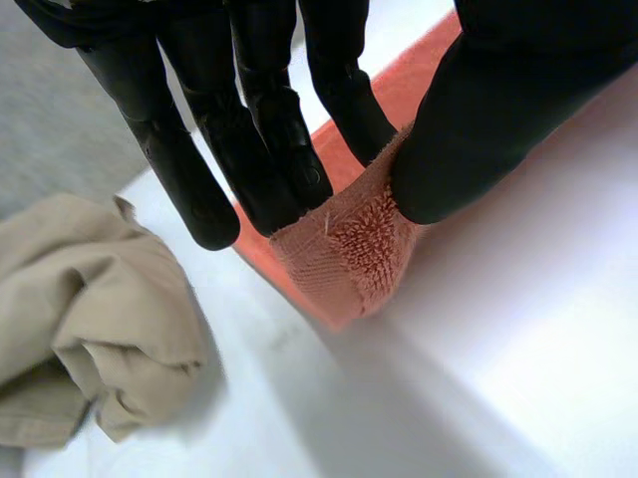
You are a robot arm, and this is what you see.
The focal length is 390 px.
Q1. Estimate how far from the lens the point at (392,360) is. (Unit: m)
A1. 0.266

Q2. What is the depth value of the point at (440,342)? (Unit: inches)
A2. 10.2

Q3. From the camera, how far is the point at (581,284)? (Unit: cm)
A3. 24.4

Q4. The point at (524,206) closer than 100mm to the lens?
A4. No.

